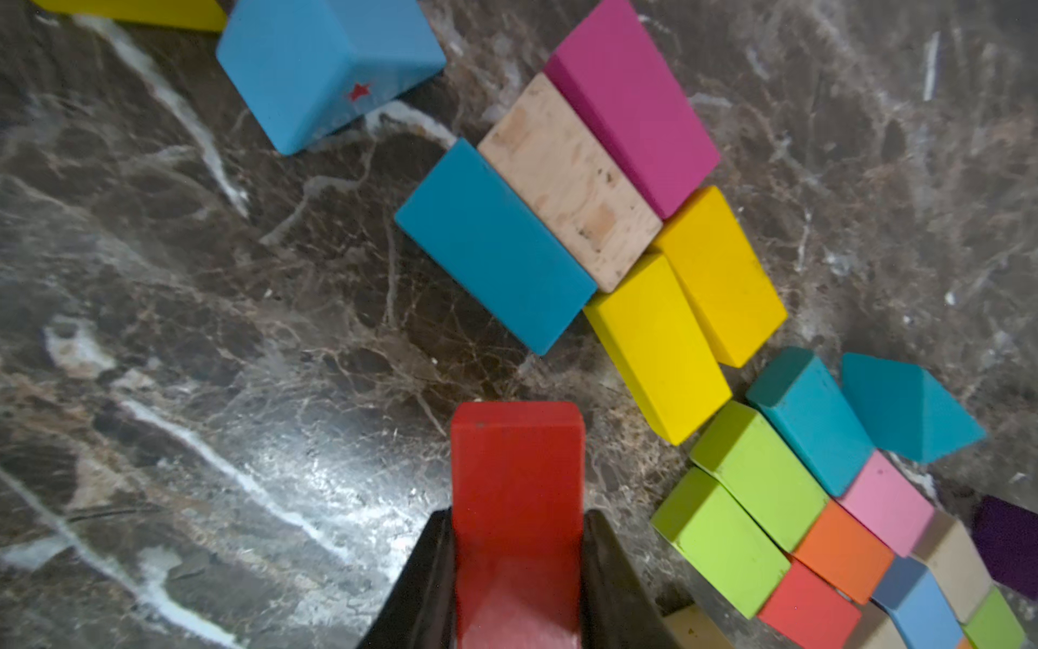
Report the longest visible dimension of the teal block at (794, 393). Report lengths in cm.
I make the teal block at (794, 393) about 6.3 centimeters.

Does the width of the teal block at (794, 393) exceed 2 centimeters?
Yes.

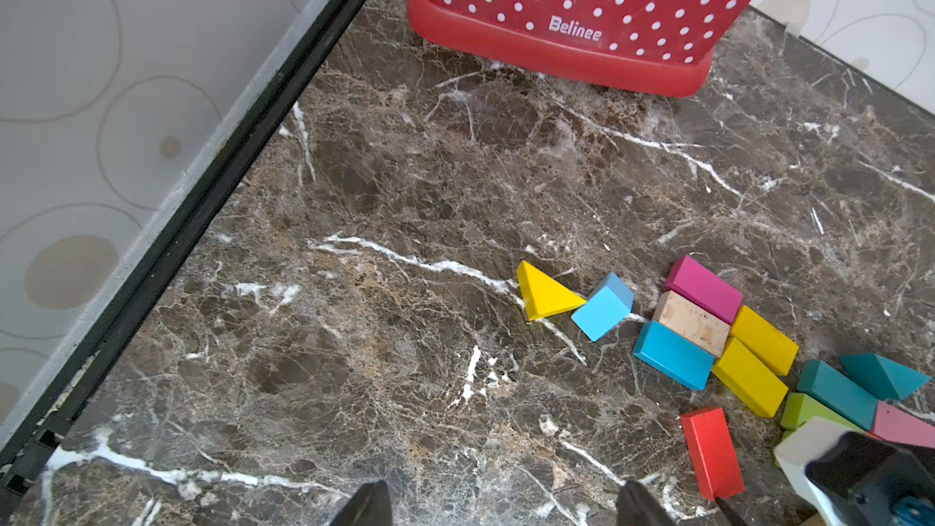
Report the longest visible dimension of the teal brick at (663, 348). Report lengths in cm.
I make the teal brick at (663, 348) about 6.5 centimeters.

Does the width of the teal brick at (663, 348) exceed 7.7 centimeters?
No.

